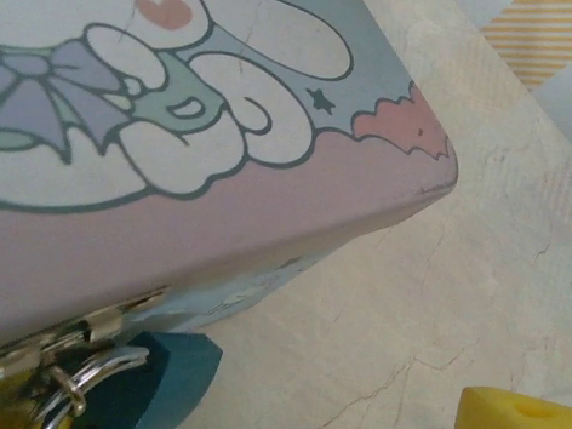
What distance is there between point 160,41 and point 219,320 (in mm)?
89

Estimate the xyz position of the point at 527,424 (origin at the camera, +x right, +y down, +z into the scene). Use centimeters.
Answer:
(3.7, 3.2, 7.2)

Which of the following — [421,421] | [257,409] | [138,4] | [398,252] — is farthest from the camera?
[398,252]

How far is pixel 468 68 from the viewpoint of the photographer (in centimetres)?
39.9

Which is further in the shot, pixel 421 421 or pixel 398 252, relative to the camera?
pixel 398 252

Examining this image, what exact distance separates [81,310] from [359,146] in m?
0.05

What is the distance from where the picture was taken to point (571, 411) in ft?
0.26

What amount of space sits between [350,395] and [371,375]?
0.01m

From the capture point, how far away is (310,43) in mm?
88

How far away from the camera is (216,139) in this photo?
2.42 inches

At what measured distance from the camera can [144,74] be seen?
60 mm

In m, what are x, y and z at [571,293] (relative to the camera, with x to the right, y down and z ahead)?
(0.177, 0.049, 0.297)

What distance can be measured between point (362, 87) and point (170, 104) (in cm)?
4.5

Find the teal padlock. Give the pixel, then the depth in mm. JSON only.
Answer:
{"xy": [152, 383], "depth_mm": 76}

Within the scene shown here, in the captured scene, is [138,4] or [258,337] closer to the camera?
[138,4]

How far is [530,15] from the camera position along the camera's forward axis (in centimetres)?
51.1

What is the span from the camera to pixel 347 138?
81mm

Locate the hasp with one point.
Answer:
(47, 347)

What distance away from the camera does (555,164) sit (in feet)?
1.35
